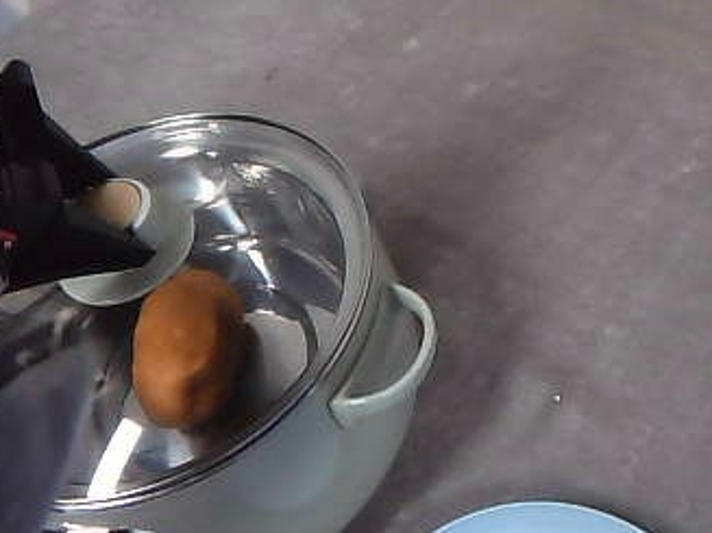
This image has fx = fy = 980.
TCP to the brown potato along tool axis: 32.1 cm
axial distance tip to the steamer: 25.5 cm
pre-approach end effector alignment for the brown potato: Left 12.9 cm, then down 20.6 cm
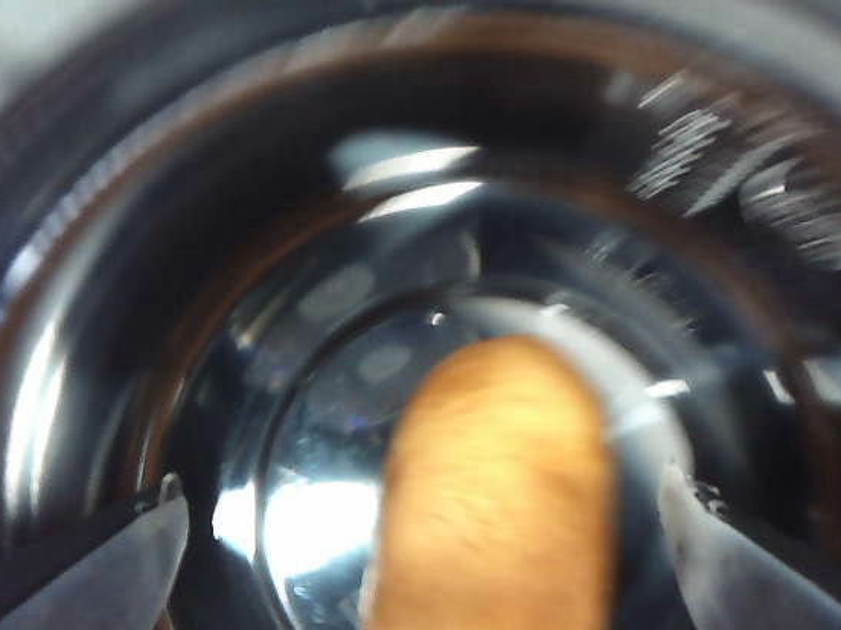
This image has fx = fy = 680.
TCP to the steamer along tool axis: 3.9 cm
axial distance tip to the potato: 0.6 cm
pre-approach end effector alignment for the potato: Right 1.4 cm, then down 1.0 cm
